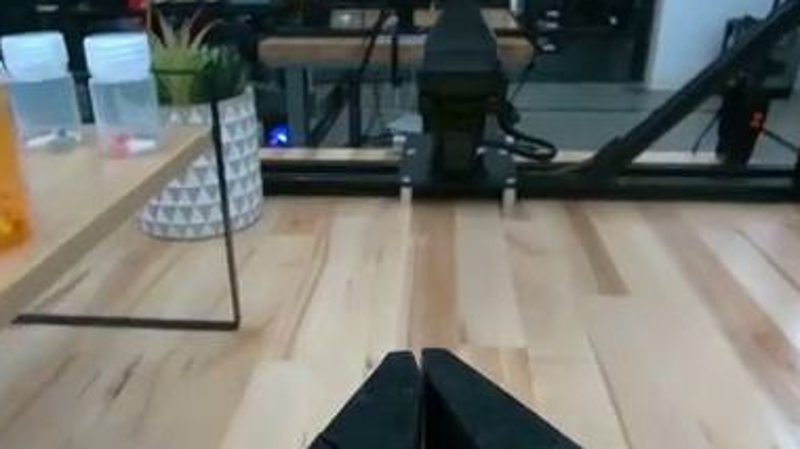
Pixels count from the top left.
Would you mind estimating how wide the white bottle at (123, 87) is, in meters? About 0.034 m
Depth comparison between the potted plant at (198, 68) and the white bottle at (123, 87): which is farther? The potted plant
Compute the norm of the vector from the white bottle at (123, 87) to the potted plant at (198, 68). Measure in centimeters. About 25.4 cm
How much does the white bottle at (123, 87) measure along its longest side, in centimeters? About 6.1 cm
